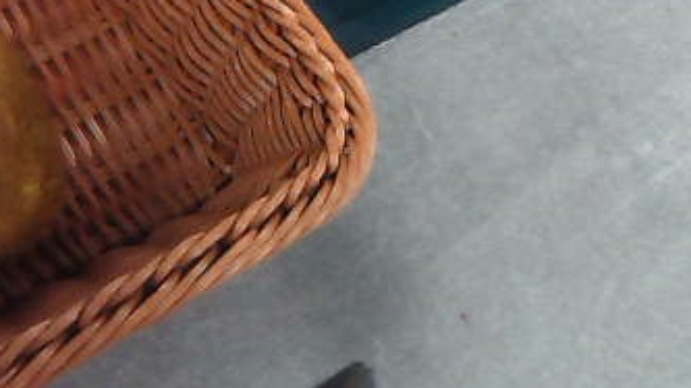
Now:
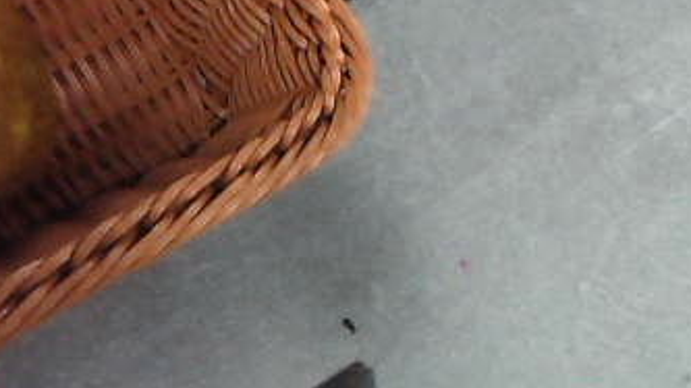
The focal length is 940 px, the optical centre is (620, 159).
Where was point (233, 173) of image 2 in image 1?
[239, 231]
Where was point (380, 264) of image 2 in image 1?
[382, 318]
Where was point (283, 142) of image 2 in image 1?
[288, 200]
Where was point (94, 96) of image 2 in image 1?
[102, 155]
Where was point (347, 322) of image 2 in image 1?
hidden
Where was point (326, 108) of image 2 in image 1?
[330, 167]
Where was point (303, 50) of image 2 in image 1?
[308, 109]
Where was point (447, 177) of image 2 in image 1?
[448, 230]
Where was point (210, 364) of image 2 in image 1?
out of view
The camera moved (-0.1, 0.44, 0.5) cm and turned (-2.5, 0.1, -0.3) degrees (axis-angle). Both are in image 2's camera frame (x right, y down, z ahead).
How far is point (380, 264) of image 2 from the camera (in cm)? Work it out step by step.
Same point in image 1: (382, 318)
Lens distortion: small
With the camera's turn undone = (382, 318) rotated by (2.5, -0.1, 0.3) degrees = (381, 275)
Shift in y = 275 - 264 = 11 px
Pixels from centre = 275 - 159 = 116 px
Depth = (focal length * move down - pixels from centre * move ahead) / shift = (940 * 0.44 - 116 * 0.5) / 11 = (413.6 - 58) / 11 = 355.6 / 11 = 32.3 cm
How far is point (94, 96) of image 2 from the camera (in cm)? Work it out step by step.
Same point in image 1: (102, 155)
Lens distortion: small
With the camera's turn undone = (102, 155) rotated by (2.5, -0.1, 0.3) degrees = (99, 111)
Shift in y = 111 - 96 = 15 px
Pixels from centre = 111 - 159 = -48 px
Depth = (focal length * move down - pixels from centre * move ahead) / shift = (940 * 0.44 - (-48) * 0.5) / 15 = (413.6 - (-24)) / 15 = 437.6 / 15 = 29.2 cm
